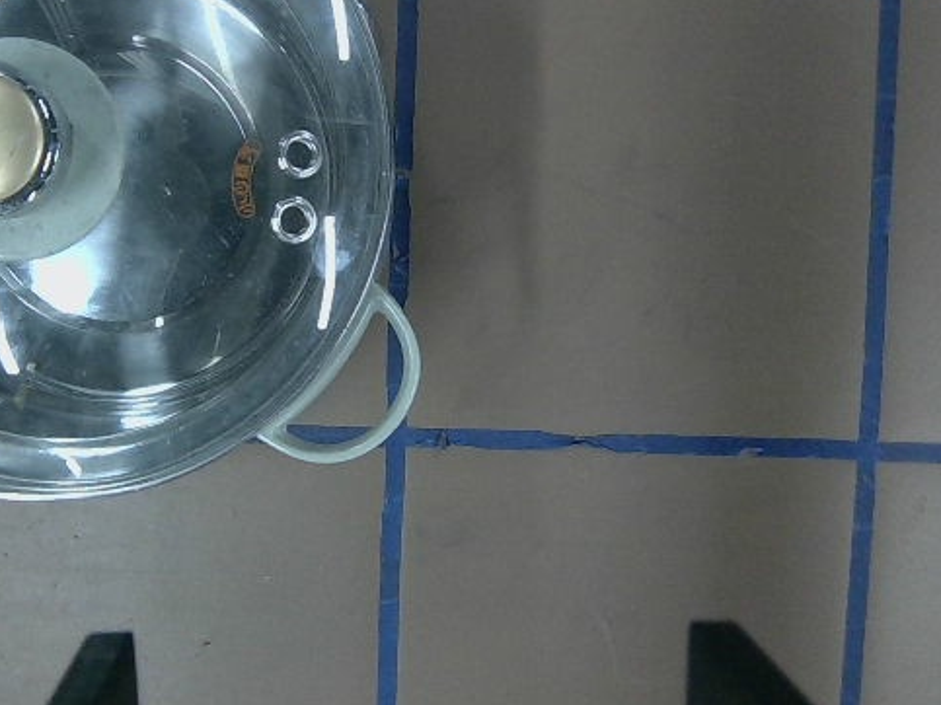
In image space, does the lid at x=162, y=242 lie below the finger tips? No.
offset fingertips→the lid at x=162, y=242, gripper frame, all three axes 94 mm left, 64 mm up and 264 mm forward to get there.
